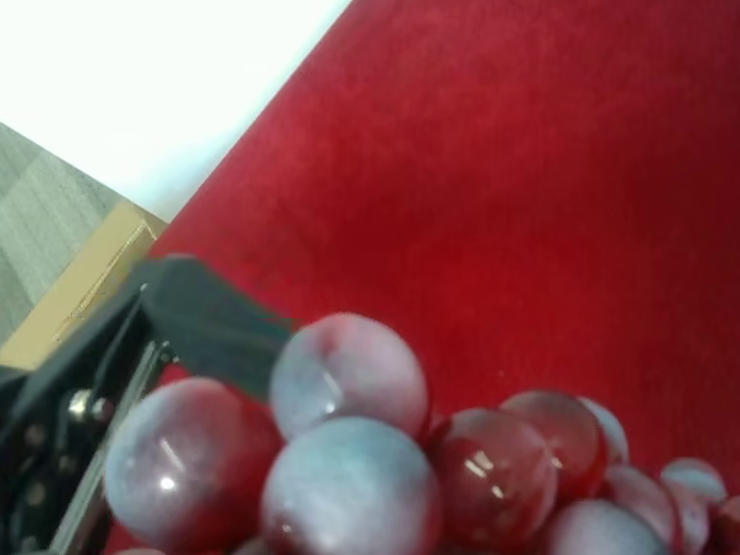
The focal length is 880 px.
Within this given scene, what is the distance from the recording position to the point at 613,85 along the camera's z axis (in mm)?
422

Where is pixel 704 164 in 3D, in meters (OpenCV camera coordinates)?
(0.147, -0.050, 0.392)

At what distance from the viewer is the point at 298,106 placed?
48.3cm

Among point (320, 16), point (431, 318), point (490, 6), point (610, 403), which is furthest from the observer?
point (320, 16)

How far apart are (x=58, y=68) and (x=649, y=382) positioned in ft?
1.143

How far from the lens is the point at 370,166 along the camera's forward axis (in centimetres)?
45.3

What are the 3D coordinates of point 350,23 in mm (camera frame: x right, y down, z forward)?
(-10, -137, 487)

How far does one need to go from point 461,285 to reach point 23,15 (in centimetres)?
26.2

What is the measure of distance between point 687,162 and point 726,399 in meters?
0.109

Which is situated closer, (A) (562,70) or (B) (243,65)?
(A) (562,70)

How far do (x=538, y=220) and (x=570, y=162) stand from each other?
0.032 m

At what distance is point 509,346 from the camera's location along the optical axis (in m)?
0.394

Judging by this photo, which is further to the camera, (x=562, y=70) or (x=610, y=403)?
(x=562, y=70)

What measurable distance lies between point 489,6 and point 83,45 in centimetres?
21.6

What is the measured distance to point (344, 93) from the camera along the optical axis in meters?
0.474

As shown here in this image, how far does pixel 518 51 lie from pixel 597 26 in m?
0.039

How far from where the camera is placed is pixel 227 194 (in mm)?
480

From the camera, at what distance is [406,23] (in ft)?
1.554

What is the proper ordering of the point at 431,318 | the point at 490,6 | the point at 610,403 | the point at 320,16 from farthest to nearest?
the point at 320,16, the point at 490,6, the point at 431,318, the point at 610,403

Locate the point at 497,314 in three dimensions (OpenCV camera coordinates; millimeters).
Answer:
(58, 17, 402)

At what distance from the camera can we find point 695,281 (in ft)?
1.229

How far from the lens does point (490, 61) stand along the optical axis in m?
0.449

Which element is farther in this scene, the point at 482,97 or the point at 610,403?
the point at 482,97
